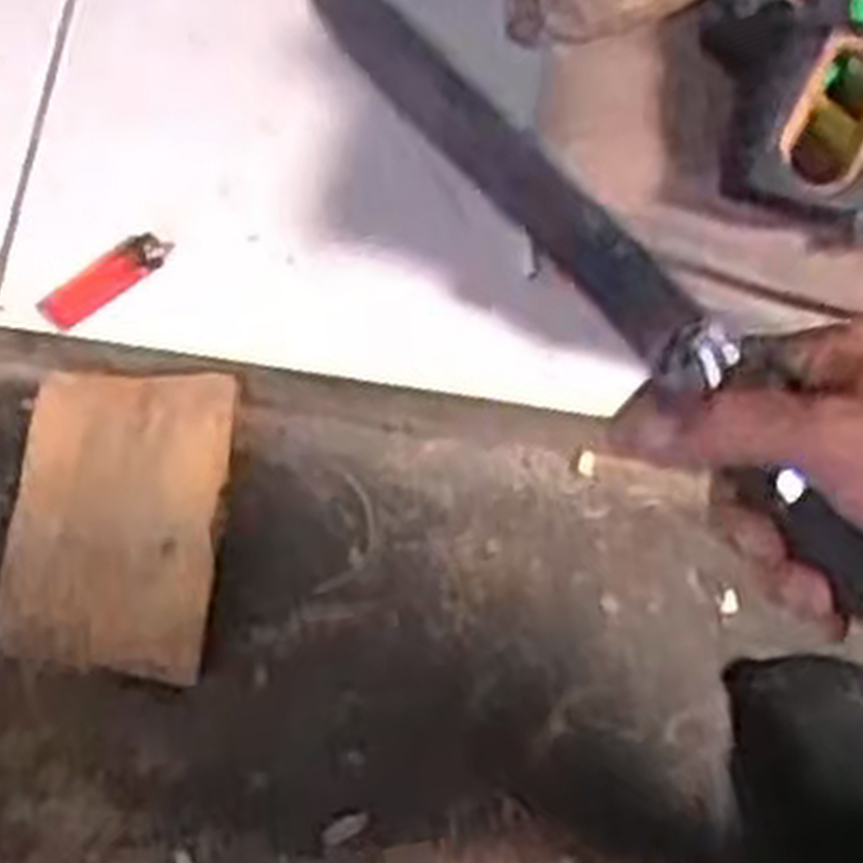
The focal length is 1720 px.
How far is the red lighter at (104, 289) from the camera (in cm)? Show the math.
Edge pixels: (47, 324), (164, 239)
True size: about 8.6 cm
Apparent size = sqrt((164 - 47)^2 + (324 - 239)^2) = 145 px
Distance from the camera = focal length * true size / apparent size = 1720 * 8.6 / 145 = 102.0 cm
